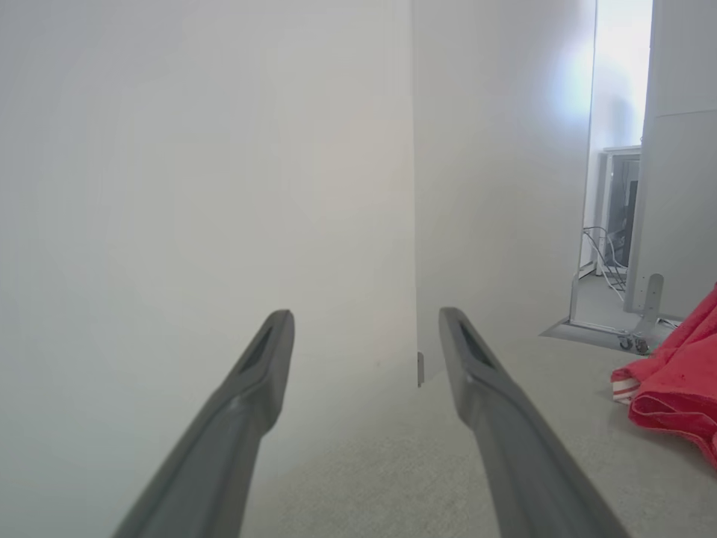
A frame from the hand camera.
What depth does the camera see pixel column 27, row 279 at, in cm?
29.8 cm
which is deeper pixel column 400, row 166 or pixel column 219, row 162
pixel column 400, row 166
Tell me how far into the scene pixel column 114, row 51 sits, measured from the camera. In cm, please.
29.8 cm
